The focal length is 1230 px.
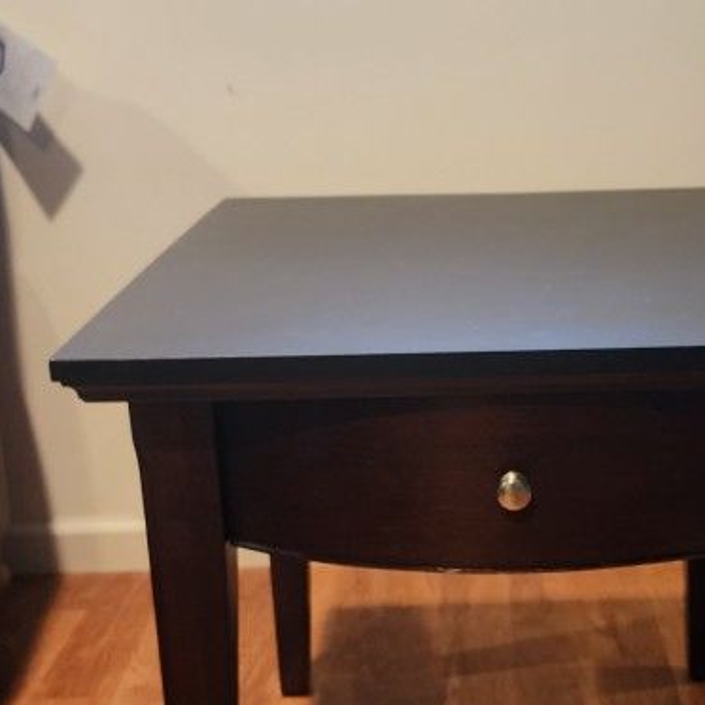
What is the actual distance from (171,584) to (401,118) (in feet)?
2.43

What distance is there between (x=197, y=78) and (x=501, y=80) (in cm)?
32

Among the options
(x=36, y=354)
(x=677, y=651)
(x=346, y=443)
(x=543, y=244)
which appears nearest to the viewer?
(x=346, y=443)

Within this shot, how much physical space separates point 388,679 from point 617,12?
737 millimetres

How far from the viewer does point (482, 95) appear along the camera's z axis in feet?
4.40

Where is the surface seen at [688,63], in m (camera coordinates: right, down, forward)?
(0.36, -0.31, 1.31)

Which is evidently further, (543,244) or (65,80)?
(65,80)

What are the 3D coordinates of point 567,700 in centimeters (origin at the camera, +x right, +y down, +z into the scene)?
(21, 34, 118)

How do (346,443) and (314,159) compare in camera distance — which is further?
(314,159)

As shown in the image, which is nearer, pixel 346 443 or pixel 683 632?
pixel 346 443

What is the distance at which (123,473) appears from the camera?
151 centimetres

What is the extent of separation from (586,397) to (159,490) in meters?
0.25

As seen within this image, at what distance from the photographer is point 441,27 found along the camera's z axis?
1323 mm

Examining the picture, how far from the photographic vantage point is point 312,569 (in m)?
1.47

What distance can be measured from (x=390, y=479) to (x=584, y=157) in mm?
742

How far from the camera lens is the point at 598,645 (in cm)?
127

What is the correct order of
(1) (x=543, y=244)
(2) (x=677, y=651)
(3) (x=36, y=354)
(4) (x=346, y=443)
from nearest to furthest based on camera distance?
(4) (x=346, y=443) < (1) (x=543, y=244) < (2) (x=677, y=651) < (3) (x=36, y=354)

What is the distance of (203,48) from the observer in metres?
1.35

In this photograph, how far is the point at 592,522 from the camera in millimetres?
713

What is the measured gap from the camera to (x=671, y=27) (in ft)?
4.28

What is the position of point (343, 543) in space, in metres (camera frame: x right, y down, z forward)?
(-0.01, 0.11, 0.73)

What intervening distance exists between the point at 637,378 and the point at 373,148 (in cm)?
75

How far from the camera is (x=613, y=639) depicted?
1.28 m
